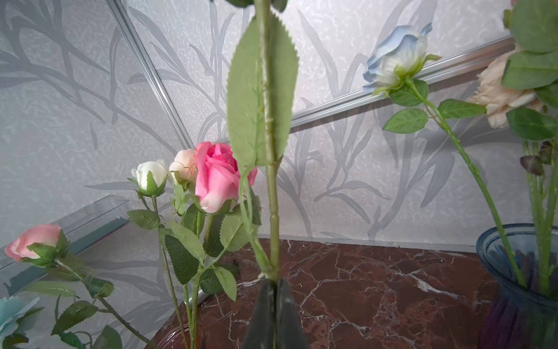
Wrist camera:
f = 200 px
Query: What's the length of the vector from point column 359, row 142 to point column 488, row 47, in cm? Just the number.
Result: 24.9
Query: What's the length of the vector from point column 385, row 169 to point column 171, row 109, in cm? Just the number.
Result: 75.4
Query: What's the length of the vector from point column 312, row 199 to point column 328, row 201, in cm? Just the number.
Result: 5.4
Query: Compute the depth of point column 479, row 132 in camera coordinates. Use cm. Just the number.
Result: 38.5
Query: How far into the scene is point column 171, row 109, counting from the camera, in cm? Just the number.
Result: 75.3
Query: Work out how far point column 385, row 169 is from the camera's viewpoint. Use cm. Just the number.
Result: 49.9
